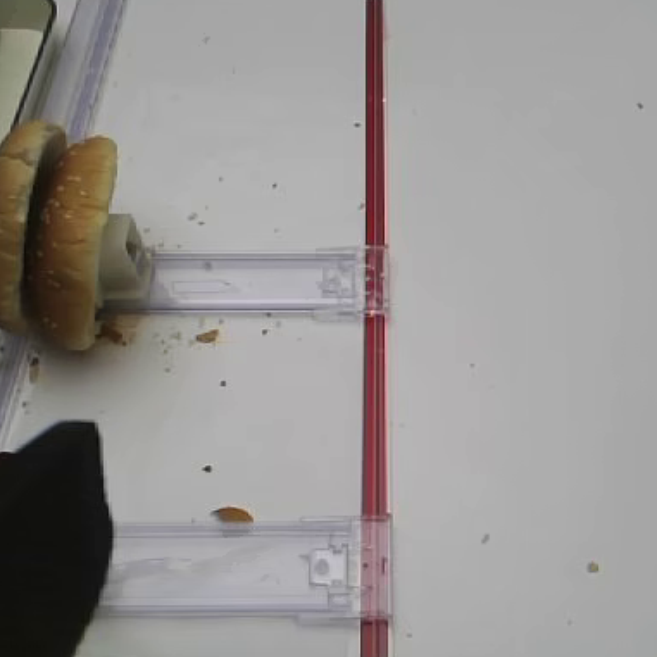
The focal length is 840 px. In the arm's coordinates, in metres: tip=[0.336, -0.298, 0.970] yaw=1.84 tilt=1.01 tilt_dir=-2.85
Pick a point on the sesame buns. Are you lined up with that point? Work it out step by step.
Sesame buns: pixel (45, 233)
Where the gripper would land if lowered straight down: below the picture
Gap right in the picture: about -0.137 m
Gap up in the picture: about 0.158 m
Picture right, in the arm's axes = (cos(yaw), sin(yaw)) = (cos(1.84), sin(1.84)) = (-0.266, 0.964)
Picture up, in the arm's axes = (-sin(yaw), cos(yaw)) = (-0.964, -0.266)
Move = gap right * picture right + gap up * picture up = -0.137 * (-0.266, 0.964) + 0.158 * (-0.964, -0.266) = (-0.116, -0.174) m
New position = tip + move = (0.336, -0.298) + (-0.116, -0.174) = (0.220, -0.472) m
Distance to move = sqrt((-0.116)^2 + (-0.174)^2) = 0.209 m
Lined up (within 0.02 m)? 0.209 >= 0.02, so no
